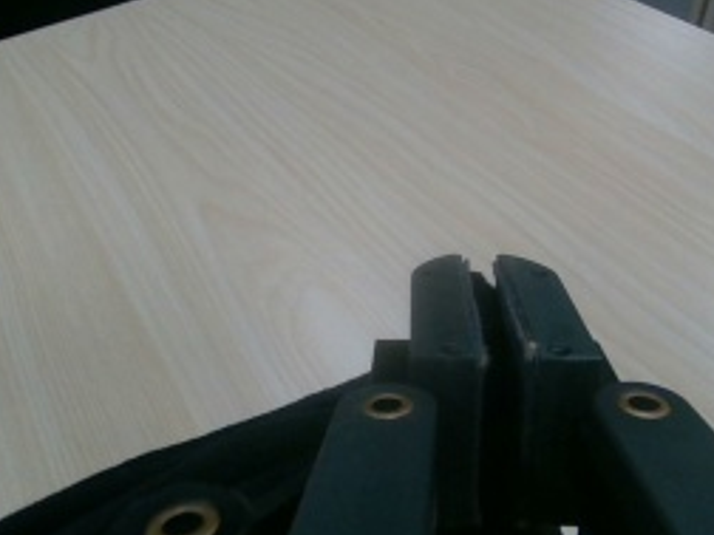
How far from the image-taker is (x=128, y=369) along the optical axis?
27.3cm

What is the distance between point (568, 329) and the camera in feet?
0.262

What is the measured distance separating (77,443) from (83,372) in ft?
0.114

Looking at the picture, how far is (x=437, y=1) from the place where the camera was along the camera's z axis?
45.8cm

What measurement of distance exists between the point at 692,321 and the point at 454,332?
209mm

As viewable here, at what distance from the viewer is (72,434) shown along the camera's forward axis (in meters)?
0.254

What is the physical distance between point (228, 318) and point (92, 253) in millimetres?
91

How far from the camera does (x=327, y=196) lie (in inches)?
12.88

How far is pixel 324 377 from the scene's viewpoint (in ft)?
0.833

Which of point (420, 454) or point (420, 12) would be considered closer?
point (420, 454)

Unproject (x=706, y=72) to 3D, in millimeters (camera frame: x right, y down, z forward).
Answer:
(218, -122, 362)

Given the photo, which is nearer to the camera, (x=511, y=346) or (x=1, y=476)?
(x=511, y=346)

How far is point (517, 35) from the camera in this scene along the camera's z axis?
0.415 metres

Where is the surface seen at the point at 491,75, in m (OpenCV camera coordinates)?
(0.086, -0.123, 0.385)

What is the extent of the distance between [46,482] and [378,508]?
228 millimetres

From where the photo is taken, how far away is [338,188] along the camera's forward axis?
0.331 m

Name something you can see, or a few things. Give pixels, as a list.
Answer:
- cloth (103, 519)

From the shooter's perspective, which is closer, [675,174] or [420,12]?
[675,174]
